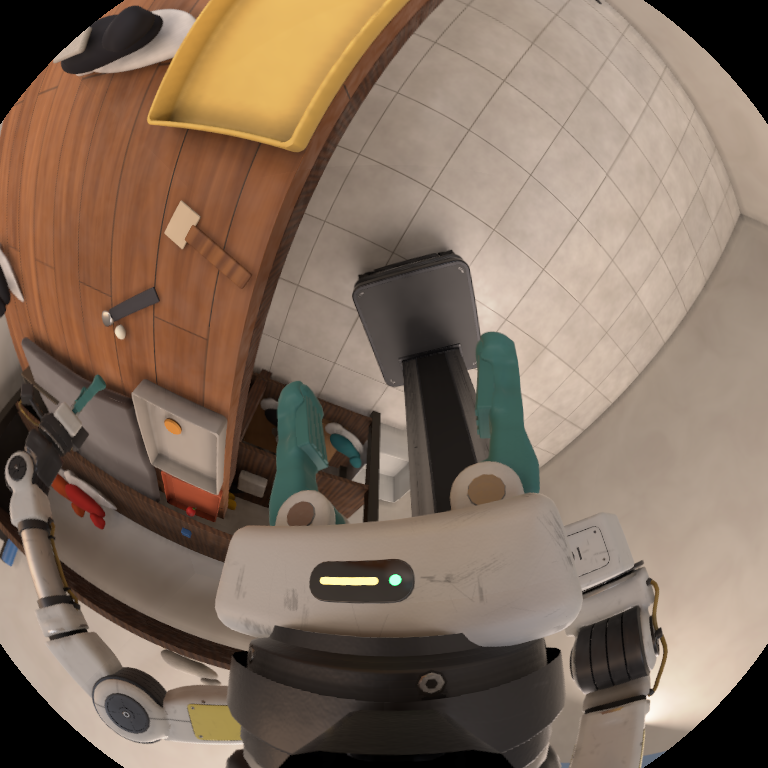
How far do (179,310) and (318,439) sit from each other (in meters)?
0.41

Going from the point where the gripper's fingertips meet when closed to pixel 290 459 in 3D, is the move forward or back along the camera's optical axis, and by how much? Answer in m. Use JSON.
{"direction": "back", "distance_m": 0.032}

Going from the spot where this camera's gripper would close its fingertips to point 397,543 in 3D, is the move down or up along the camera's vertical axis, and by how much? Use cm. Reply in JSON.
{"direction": "down", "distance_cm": 3.1}

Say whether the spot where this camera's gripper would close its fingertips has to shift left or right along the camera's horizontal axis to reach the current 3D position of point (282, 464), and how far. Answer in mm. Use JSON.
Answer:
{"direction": "left", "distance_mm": 40}

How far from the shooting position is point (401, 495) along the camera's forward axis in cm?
174.8

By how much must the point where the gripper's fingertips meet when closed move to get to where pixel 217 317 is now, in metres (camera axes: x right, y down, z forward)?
(-0.256, -0.097, 0.240)

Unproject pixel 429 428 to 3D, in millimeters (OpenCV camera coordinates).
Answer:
(124, 121, 747)

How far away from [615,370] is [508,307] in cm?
96.6

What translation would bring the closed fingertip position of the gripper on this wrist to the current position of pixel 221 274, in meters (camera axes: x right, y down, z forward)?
(-0.229, -0.148, 0.199)

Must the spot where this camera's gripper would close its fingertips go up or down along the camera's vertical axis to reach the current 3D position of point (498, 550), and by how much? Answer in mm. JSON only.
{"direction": "down", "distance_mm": 30}

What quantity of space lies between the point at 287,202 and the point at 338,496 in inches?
46.86

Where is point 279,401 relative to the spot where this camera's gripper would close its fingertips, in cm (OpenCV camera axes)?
(-5.0, 1.1, -0.5)

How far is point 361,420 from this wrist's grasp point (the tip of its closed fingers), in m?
1.38

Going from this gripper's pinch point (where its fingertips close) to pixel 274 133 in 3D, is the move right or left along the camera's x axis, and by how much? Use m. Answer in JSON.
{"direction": "left", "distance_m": 0.128}

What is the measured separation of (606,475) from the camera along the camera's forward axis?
54.33 inches

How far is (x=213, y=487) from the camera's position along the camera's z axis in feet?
2.05

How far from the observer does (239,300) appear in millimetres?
348

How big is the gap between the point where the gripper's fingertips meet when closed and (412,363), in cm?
89.3

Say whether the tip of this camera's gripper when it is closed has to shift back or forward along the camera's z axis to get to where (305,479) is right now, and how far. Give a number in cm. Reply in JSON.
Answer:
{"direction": "back", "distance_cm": 3.7}

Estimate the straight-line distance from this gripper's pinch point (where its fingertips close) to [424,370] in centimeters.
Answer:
84.2
